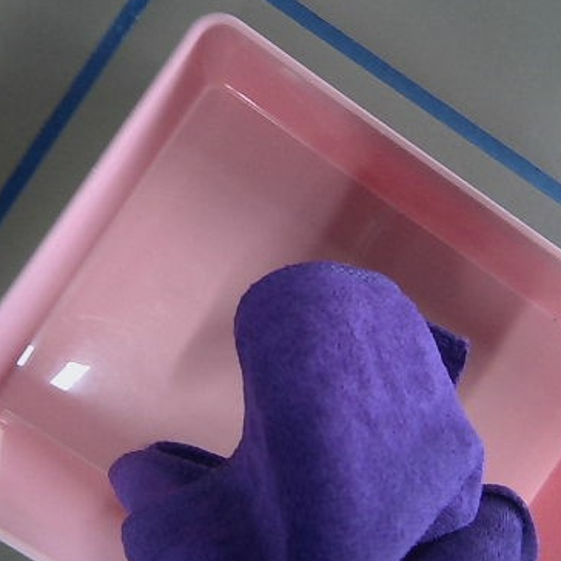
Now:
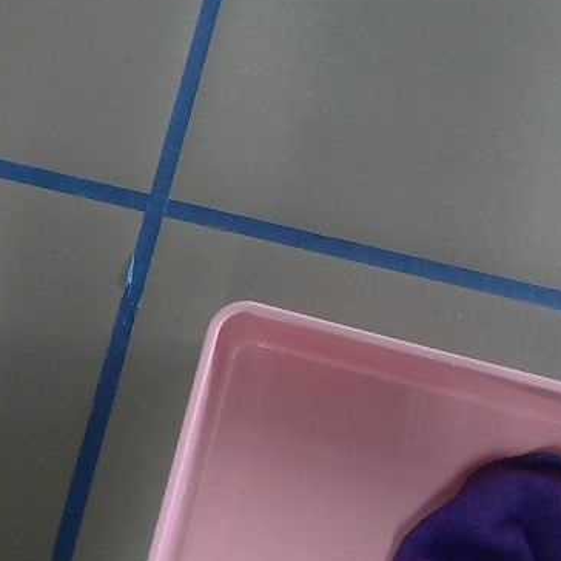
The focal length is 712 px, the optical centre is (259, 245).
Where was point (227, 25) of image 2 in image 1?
out of view
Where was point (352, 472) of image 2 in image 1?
[268, 223]
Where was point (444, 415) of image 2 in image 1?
[362, 206]
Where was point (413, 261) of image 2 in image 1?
[389, 70]
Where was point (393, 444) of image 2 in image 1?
[310, 214]
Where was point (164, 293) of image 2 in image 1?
[162, 15]
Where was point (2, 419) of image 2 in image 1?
out of view
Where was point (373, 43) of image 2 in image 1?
out of view
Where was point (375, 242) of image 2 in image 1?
[362, 41]
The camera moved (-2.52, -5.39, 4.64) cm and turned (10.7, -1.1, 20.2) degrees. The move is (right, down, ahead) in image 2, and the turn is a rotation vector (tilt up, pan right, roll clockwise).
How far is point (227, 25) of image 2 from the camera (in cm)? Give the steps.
Same point in image 1: out of view, so can't triangulate
Depth ≈ 39.8 cm
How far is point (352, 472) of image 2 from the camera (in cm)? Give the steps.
Same point in image 1: (268, 223)
Lens distortion: small
With the camera's turn undone = (268, 223) rotated by (-10.7, 1.1, -20.2) degrees = (297, 350)
Disparity in y = 350 − 472 = -122 px
Pixels from centre = 350 − 245 = 105 px
Depth = (focal length × move down − pixels from centre × move ahead) ÷ disparity = (712 × (-5.39) − 105 × 4.64) ÷ (-122) = (-3837.68 − 487.2) ÷ (-122) = -4324.88 ÷ (-122) = 35.4 cm
